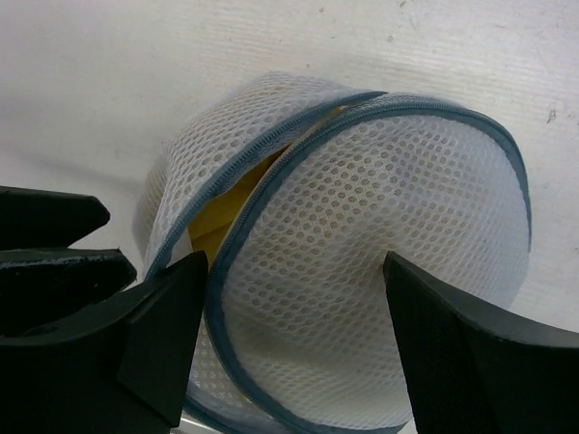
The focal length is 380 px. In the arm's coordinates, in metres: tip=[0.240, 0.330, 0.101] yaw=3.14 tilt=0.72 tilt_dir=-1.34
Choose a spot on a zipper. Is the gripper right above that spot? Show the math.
Zipper: pixel (253, 203)
Going straight down, the gripper lands at: (292, 254)
Error right in the picture: about -0.009 m
Error up in the picture: about 0.023 m
Picture right, in the arm's axes = (cos(yaw), sin(yaw)) = (cos(3.14), sin(3.14)) = (-1.000, 0.002)
Picture up, in the arm's axes = (-sin(yaw), cos(yaw)) = (-0.002, -1.000)
Move = error right * picture right + error up * picture up = -0.009 * (-1.000, 0.002) + 0.023 * (-0.002, -1.000) = (0.009, -0.023) m
Goal = tip + move = (0.240, 0.330) + (0.009, -0.023) = (0.249, 0.307) m
Length of the move = sqrt(0.009^2 + (-0.023)^2) = 0.025 m
Lined up (within 0.02 m)? 0.025 >= 0.02, so no
